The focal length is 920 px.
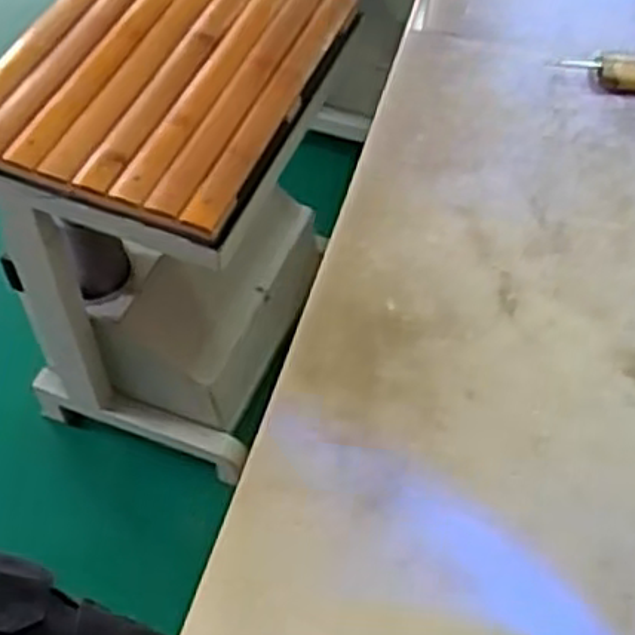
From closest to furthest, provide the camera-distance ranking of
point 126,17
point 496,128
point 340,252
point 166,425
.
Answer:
point 340,252, point 496,128, point 126,17, point 166,425

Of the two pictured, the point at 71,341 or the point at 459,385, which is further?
the point at 71,341

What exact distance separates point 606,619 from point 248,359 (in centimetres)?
79.7

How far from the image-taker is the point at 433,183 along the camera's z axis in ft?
1.583

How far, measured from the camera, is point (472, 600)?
34.1 centimetres

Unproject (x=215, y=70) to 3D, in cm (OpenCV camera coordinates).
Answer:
(-9.9, -24.3, 94.3)

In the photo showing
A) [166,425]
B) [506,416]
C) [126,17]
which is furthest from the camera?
[166,425]

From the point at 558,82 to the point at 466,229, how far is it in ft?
0.429

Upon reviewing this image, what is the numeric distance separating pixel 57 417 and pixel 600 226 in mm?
930

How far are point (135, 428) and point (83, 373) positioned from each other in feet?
0.344

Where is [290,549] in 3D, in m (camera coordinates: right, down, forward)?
(-0.011, 0.091, 0.354)

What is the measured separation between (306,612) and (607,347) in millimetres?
189

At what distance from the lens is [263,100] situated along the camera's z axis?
90.2 cm

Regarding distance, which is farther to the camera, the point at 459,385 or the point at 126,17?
the point at 126,17

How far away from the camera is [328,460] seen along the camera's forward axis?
379 mm

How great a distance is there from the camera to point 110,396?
45.10 inches

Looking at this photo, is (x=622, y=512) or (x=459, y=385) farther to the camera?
(x=459, y=385)

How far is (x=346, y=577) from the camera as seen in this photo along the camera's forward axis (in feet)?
1.140

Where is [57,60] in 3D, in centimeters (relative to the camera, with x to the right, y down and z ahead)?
(-26.3, -25.9, 97.8)

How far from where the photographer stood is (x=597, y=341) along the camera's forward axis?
1.387 ft

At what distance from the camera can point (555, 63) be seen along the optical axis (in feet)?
1.766

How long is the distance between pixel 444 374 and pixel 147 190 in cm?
49.9

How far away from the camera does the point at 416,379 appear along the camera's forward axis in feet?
1.328
